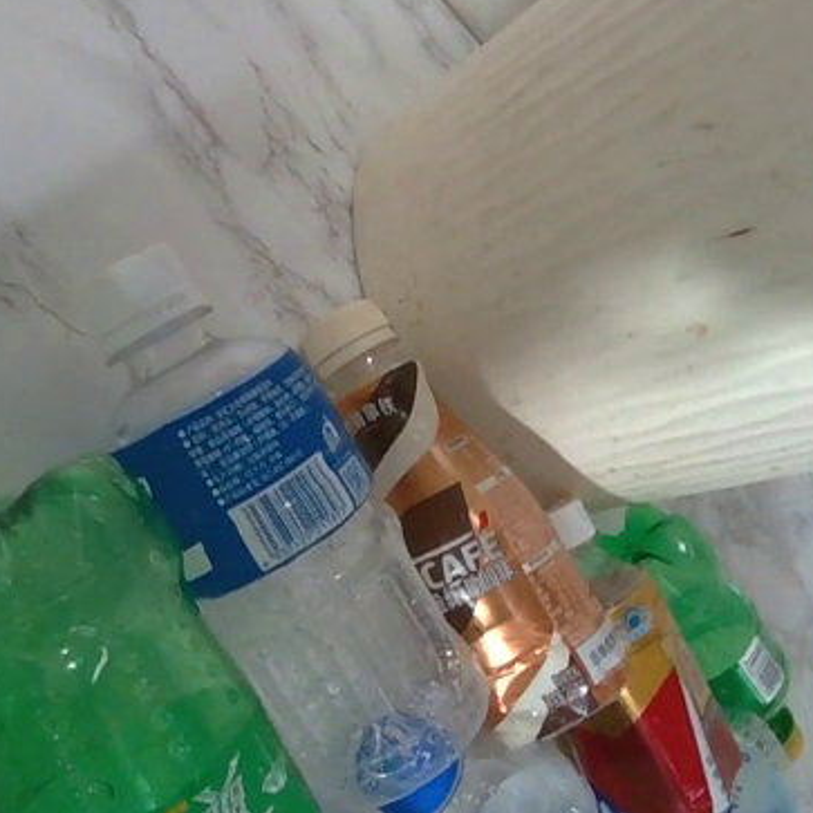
To shrink the gap between the brown coffee bottle near column 460, row 563 and the green bottle near column 113, row 742, which way in the picture should the brown coffee bottle near column 460, row 563 be slid, left or right?

left

After img = np.fliplr(img), which side of the green bottle near column 113, row 742 is the brown coffee bottle near column 460, row 563 on, right or left?

left

Sweeping your gaze down the frame from its upper edge, which would you notice first, the green bottle near column 113, row 742 or the brown coffee bottle near column 460, row 563?

the brown coffee bottle

